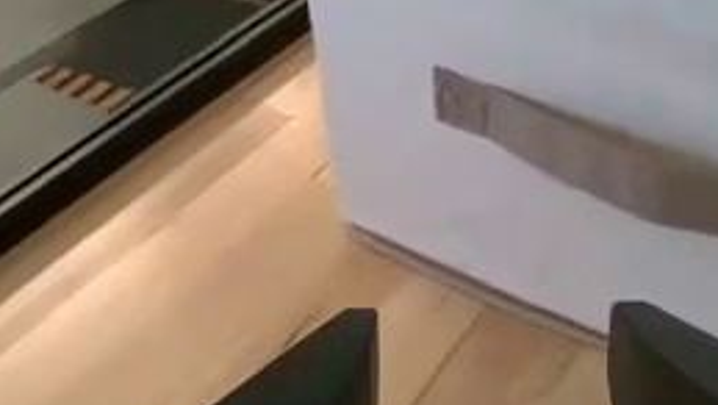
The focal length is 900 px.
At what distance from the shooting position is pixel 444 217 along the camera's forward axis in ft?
1.287

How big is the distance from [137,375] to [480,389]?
149mm

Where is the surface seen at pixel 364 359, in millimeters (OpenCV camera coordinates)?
(1, 15, 89)

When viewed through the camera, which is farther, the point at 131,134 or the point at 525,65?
the point at 131,134

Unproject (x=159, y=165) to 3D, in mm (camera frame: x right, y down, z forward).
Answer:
(-111, -21, 508)

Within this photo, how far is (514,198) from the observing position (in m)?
0.359

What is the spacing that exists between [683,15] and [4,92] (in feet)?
7.414

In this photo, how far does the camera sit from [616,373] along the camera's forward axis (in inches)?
3.97

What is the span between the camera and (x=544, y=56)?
309mm

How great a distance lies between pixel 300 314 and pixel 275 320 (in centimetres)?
1.1

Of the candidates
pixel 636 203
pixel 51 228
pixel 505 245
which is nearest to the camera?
pixel 636 203

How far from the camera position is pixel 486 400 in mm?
364

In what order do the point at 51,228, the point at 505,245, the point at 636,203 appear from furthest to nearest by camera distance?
the point at 51,228, the point at 505,245, the point at 636,203

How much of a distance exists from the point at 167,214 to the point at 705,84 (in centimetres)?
29.1

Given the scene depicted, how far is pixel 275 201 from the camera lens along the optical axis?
18.68 inches

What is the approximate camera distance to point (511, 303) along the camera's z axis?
40.1cm

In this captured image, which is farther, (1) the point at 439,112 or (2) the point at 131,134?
(2) the point at 131,134

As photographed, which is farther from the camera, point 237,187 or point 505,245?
point 237,187

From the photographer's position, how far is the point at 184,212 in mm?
476

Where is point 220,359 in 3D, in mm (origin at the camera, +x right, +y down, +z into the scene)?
(-60, 69, 397)

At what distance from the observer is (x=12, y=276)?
45.4 cm

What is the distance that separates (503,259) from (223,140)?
0.202 metres
